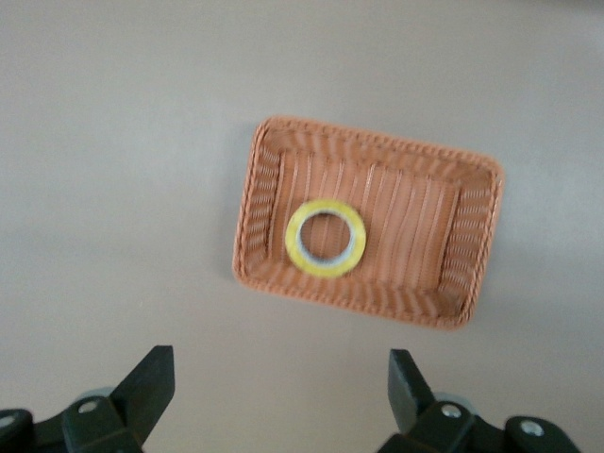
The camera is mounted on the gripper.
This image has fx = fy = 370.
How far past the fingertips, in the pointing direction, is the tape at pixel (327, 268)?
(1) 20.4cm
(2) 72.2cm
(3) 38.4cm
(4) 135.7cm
3
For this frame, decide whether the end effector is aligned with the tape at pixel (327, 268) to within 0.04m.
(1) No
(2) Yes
1
